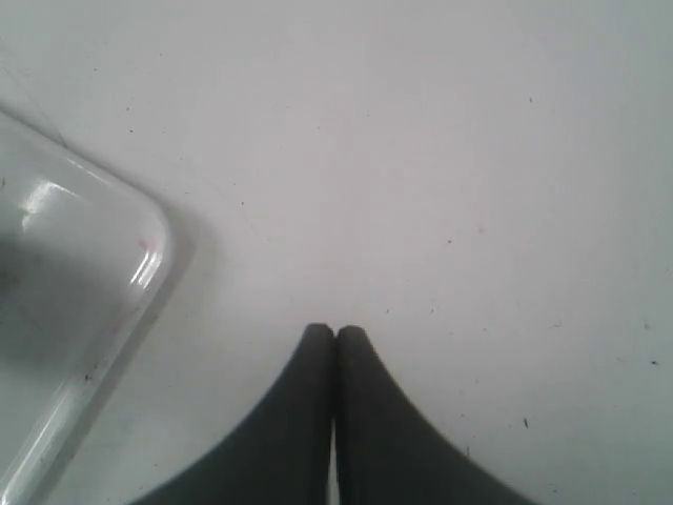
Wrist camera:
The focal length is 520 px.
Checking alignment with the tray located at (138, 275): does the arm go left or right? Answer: left
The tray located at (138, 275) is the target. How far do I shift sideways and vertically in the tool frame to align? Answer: left by 0.105 m / down by 0.050 m
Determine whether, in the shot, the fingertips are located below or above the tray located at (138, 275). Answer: below
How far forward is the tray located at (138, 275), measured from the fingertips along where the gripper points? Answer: 0.157 m
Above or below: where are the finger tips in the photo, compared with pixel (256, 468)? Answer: above
